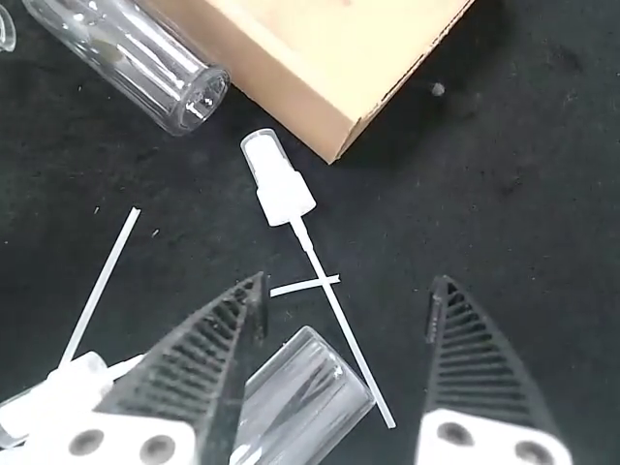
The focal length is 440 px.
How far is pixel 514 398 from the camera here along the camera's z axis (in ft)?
0.29

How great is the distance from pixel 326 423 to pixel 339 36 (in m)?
0.18

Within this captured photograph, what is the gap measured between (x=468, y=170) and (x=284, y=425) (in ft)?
0.49

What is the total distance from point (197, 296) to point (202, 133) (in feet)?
0.25

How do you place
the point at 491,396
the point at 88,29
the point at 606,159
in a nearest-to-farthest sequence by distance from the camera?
the point at 491,396 → the point at 88,29 → the point at 606,159

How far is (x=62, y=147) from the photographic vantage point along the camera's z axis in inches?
7.68

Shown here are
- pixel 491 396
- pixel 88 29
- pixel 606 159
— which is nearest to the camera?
pixel 491 396

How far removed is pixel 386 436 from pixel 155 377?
13.7 centimetres

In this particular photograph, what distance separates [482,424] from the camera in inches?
3.19

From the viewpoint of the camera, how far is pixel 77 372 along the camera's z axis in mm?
177

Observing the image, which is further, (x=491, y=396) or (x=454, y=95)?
(x=454, y=95)

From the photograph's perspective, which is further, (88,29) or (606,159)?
(606,159)

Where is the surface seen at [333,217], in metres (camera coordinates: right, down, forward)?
(0.008, -0.007, 0.207)

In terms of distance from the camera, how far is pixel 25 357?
0.18 meters

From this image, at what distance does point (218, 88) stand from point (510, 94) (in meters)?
0.15

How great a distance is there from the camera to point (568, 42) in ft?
0.79

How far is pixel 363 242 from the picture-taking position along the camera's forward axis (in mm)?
207

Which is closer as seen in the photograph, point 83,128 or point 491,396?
point 491,396

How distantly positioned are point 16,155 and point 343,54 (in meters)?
0.16

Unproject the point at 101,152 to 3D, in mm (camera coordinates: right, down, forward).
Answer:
(-97, -36, 197)

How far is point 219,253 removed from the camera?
0.20 meters

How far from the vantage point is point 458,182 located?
0.22 meters

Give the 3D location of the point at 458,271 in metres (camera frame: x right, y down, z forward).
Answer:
(0.068, 0.019, 0.211)
